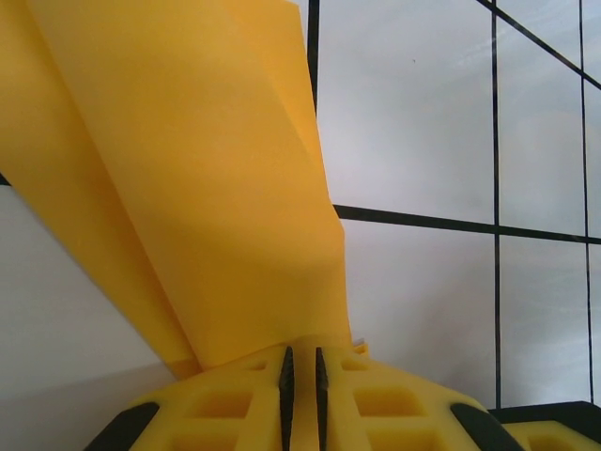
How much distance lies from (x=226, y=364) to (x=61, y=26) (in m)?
0.07

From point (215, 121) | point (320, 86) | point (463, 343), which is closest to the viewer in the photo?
point (215, 121)

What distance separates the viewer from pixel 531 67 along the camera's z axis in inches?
7.26

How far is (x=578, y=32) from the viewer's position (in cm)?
22.2

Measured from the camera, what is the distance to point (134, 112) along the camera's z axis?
2.87 inches

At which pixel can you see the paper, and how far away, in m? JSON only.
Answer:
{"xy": [216, 188], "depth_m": 0.082}

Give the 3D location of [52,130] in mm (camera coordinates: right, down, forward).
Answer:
(-46, -18, 69)

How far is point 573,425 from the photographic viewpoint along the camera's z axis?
0.329 ft

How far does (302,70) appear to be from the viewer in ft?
0.34

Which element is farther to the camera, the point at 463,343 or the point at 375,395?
the point at 463,343

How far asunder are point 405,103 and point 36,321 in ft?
0.40

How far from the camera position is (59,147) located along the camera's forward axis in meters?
0.07

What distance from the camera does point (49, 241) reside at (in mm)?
70

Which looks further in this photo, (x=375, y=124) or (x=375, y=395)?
(x=375, y=124)

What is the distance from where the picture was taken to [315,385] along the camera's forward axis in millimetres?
99

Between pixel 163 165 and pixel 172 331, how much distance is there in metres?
0.04

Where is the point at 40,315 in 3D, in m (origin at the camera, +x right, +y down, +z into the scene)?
(-0.048, 0.016, 0.068)

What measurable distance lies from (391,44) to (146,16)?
3.30 inches
